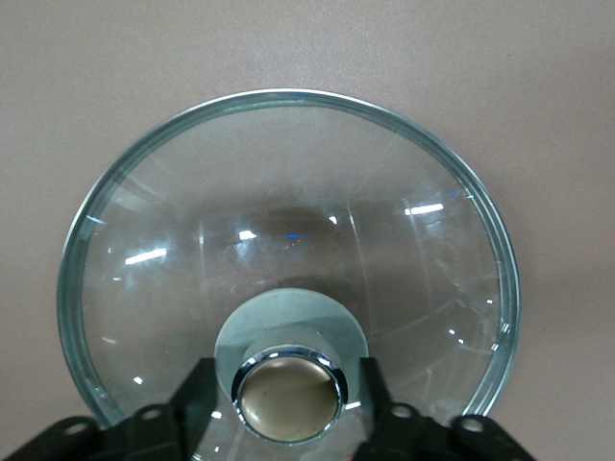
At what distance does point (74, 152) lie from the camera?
0.594 feet

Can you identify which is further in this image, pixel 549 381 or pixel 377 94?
pixel 549 381

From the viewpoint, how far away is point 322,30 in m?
0.172

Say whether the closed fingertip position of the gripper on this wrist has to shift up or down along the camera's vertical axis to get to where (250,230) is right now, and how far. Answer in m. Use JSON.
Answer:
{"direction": "up", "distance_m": 0.065}

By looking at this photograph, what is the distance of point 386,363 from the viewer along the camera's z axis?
20.4 centimetres

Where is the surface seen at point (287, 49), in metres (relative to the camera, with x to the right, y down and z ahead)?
(-0.011, -0.087, 0.173)

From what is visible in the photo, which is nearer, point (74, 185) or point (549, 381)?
point (74, 185)

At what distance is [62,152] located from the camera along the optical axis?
0.181 meters

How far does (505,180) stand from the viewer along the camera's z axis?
188 mm

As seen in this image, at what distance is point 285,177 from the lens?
18.1 centimetres

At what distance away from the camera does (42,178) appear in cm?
18.4

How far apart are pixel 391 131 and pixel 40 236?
0.185 metres

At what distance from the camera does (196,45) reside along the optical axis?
0.564 ft

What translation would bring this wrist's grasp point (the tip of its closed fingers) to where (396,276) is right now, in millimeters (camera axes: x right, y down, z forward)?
(55, -41, 30)

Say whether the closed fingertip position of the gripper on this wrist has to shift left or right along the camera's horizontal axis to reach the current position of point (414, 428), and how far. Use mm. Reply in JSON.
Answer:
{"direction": "right", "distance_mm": 40}

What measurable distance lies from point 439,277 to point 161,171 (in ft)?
0.492

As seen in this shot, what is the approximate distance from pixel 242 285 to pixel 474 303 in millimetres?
123

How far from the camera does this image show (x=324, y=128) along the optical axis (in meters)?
0.177

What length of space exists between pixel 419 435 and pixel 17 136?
0.707ft

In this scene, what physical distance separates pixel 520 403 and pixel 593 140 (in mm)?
150

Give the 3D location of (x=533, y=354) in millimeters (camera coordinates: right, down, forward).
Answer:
(126, 68, 209)

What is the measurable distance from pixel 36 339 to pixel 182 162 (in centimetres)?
13.0

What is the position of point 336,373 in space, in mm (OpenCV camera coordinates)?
(9, 50, 134)

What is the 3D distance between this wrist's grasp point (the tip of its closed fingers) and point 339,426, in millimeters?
69

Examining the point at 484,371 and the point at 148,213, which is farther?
the point at 484,371
